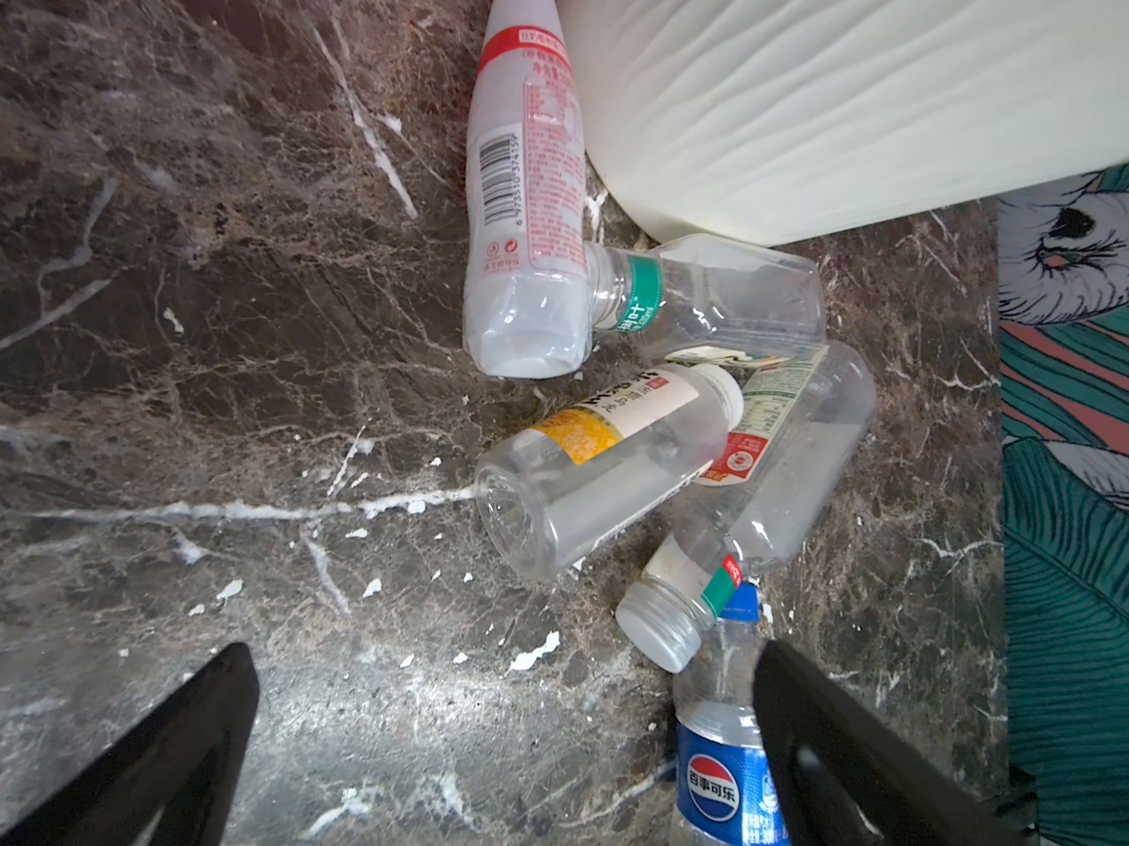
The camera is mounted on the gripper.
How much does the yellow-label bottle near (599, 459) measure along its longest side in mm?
about 149 millimetres
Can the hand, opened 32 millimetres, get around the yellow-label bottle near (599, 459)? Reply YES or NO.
NO
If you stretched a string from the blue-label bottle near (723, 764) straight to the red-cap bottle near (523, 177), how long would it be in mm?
about 282 millimetres
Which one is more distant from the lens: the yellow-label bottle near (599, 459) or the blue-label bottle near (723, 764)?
the blue-label bottle
